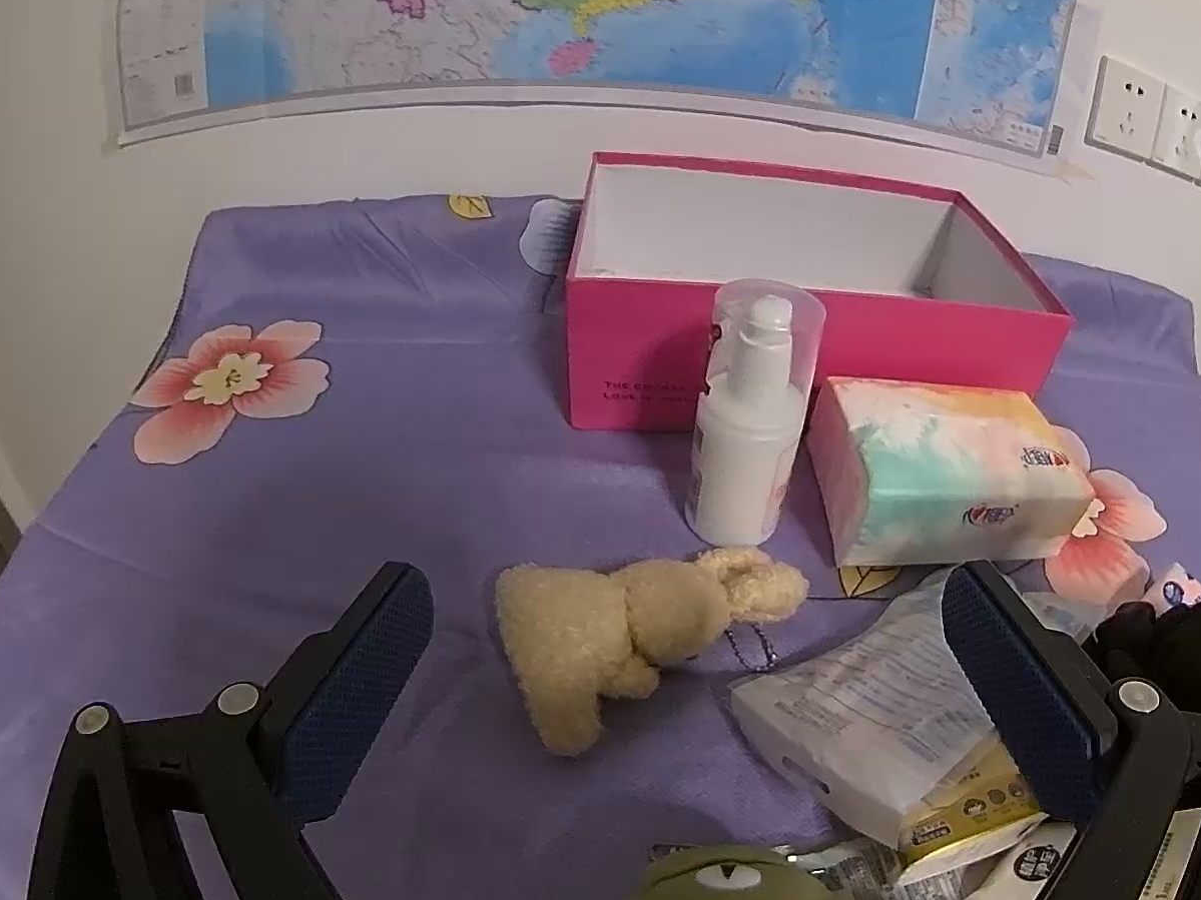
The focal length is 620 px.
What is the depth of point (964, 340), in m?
0.31
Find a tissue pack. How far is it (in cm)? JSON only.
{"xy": [928, 473], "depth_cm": 24.6}
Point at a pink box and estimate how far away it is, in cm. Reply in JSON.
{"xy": [877, 269], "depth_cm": 47.5}
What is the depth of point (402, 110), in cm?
42.6
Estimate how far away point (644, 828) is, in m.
0.17
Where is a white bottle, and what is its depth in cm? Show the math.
Position in the image: (749, 413)
Edge pixels: (698, 409), (800, 432)
Apparent size = √((800 − 698)² + (432 − 409)²) = 105 px
True size ≈ 4.2 cm
Distance = focal length × true size / apparent size = 620 × 4.2 / 105 = 24.8 cm
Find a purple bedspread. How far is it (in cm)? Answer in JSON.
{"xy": [483, 857], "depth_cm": 14.7}
